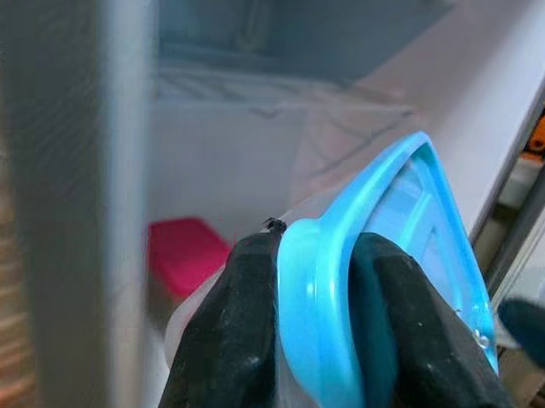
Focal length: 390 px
Check whether the distance from the camera to the spot at pixel (x=310, y=312) exceeds 4 cm. (yes/no)
Answer:
Yes
Need depth of the spot at pixel (x=184, y=337) from the camera. Answer in cm. No need to be exact.
Answer:
7
which is nearer, the spot at pixel (x=299, y=329) or the spot at pixel (x=460, y=149)
Answer:
spot at pixel (x=299, y=329)
Give the 3D distance separating the spot at pixel (x=326, y=95) and the spot at pixel (x=310, y=312). Answer in cm. No need to be exact.
Answer:
38
If I'm looking through this camera, how far away is the spot at pixel (x=326, y=95)? Answer in cm. No need to be exact.
Answer:
43
